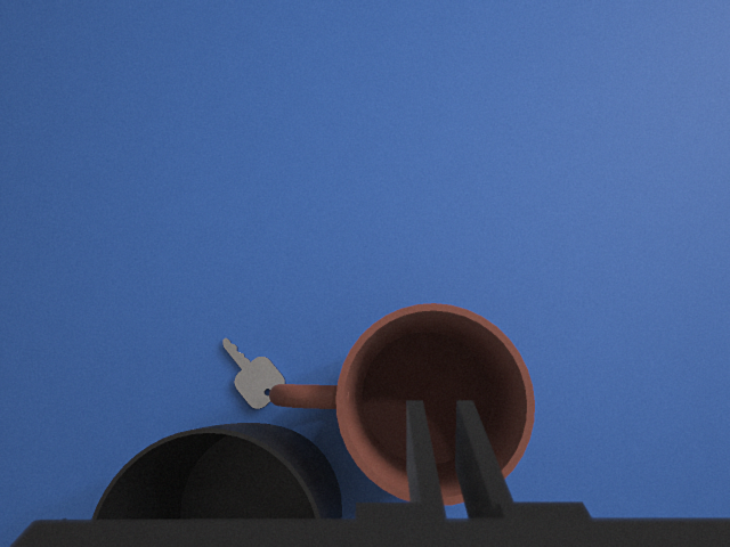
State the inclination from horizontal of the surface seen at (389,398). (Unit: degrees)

0°

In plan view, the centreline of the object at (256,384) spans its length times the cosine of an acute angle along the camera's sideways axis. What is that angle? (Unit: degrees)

49°

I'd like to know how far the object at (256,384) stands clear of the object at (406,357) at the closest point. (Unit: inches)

1.0 in

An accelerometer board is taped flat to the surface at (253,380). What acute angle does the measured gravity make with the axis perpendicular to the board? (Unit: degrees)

0°

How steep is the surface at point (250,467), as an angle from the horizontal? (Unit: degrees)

0°

